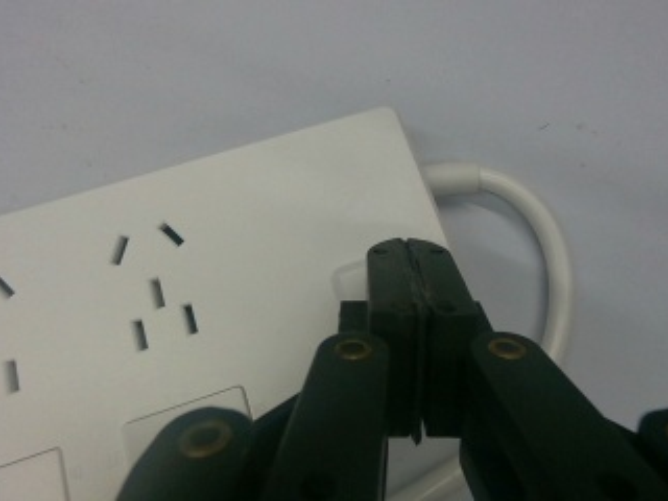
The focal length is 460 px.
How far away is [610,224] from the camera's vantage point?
143 millimetres

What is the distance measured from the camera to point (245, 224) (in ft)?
0.403

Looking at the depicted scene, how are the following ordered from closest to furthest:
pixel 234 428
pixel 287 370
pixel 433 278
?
1. pixel 234 428
2. pixel 433 278
3. pixel 287 370

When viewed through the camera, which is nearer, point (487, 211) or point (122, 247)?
point (122, 247)

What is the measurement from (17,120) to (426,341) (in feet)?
0.528

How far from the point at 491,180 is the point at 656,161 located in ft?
0.206

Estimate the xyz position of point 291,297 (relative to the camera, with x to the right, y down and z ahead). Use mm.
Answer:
(-11, 12, 117)

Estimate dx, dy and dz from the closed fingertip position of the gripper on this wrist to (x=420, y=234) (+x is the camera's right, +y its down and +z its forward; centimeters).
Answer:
(0.7, -1.1, 0.8)

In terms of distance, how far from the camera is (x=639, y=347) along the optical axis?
0.133m

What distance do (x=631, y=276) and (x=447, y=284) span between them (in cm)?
9.3

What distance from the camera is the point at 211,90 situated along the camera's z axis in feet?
0.528

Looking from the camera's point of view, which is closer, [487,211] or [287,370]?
[287,370]

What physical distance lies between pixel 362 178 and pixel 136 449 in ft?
0.286

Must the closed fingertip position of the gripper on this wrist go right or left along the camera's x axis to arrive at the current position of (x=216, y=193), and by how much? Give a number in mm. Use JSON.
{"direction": "left", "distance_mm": 48}

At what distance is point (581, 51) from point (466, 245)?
0.288 ft

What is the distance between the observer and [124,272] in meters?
0.121

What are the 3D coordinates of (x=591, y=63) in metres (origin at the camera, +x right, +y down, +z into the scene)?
(0.094, -0.068, 0.158)

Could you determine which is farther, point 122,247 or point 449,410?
point 122,247

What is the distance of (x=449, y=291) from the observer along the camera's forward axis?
8.0 cm

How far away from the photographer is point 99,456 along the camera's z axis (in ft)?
0.360

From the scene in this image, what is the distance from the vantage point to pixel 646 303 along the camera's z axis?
5.36 inches

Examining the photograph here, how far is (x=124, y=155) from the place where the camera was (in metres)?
0.156

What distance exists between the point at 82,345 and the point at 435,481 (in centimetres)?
9.5

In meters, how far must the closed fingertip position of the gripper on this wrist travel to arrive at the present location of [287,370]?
0.036

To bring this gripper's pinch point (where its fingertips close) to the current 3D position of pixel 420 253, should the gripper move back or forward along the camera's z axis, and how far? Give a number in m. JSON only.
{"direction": "back", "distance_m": 0.020}

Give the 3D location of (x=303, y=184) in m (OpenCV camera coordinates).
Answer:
(-0.008, -0.018, 0.125)

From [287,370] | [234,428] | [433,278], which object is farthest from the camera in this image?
[287,370]
